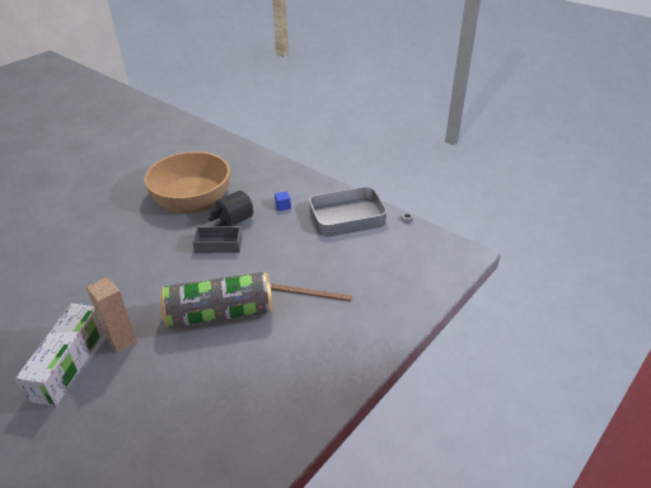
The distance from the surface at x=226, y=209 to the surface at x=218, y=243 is 6.0 centimeters.
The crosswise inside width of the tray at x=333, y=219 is 7.6 centimeters.
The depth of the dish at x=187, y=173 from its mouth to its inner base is 3.8 centimeters.
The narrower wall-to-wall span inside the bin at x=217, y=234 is 3.2 centimeters.
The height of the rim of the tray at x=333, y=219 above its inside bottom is 2.1 centimeters.
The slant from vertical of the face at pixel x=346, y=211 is 90°.
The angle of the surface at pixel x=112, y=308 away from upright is 0°.
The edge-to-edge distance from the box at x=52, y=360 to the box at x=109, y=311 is 0.6 centimeters.
